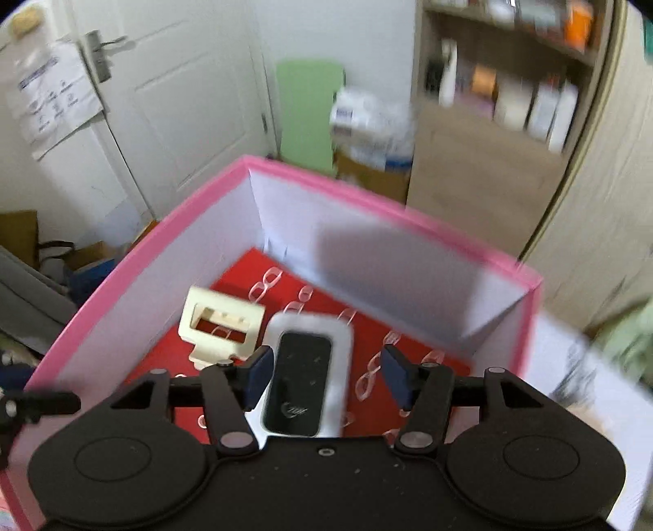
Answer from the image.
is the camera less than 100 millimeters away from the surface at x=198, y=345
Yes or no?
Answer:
No
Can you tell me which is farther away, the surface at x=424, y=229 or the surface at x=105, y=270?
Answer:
surface at x=105, y=270
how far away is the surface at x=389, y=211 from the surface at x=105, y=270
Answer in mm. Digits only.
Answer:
1031
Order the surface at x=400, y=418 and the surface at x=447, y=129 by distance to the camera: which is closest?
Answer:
surface at x=400, y=418
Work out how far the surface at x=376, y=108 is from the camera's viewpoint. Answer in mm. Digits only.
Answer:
969
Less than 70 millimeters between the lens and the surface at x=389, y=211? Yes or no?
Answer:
No
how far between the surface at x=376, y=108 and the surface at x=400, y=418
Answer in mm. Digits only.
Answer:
1090
